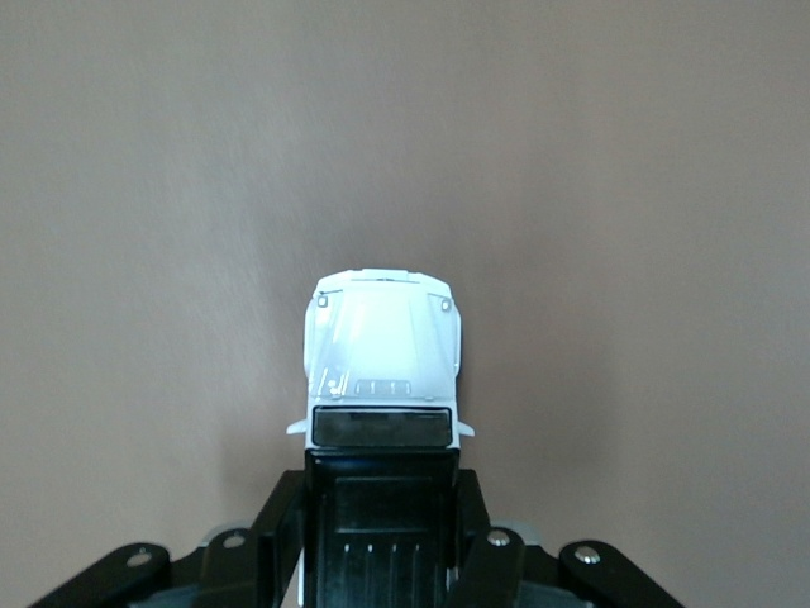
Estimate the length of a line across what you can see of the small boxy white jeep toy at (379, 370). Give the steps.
True span ≈ 5.4 cm
Endpoints: (378, 270), (380, 446)
Apparent span = √((380 − 378)² + (446 − 270)²) = 176 px
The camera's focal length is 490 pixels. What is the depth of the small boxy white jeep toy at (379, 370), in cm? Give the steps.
Depth = focal length × true span ÷ apparent span = 490 × 5.4 ÷ 176 = 15.0 cm
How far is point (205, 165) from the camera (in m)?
0.177
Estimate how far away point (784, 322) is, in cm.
19.4
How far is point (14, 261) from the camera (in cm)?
17.1
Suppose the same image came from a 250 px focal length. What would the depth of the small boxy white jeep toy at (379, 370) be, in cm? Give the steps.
Depth = focal length × true span ÷ apparent span = 250 × 5.4 ÷ 176 = 7.7 cm
